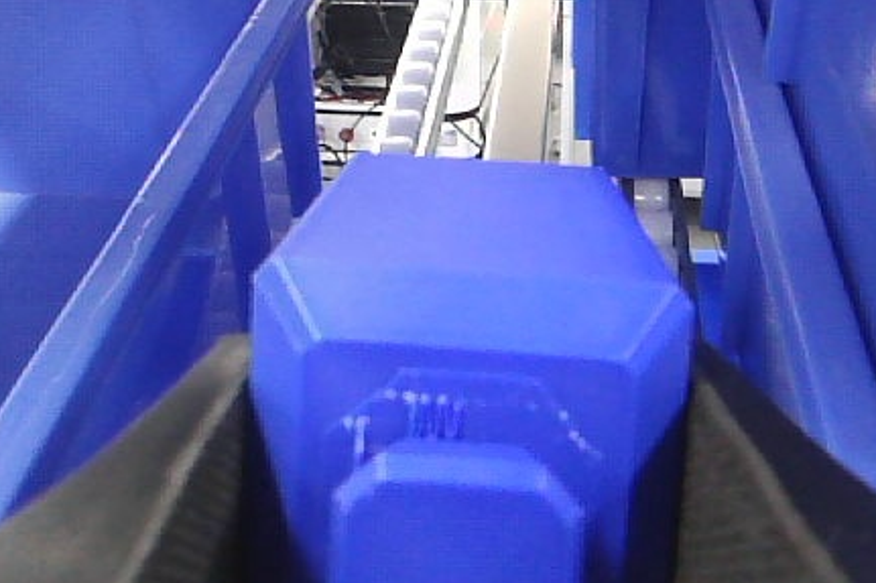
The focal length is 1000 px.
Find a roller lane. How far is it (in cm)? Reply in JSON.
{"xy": [429, 51], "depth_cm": 81.0}
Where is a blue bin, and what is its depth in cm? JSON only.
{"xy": [43, 212], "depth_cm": 62.8}
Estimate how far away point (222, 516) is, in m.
0.093
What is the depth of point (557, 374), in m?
0.089
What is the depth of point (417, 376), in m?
0.090
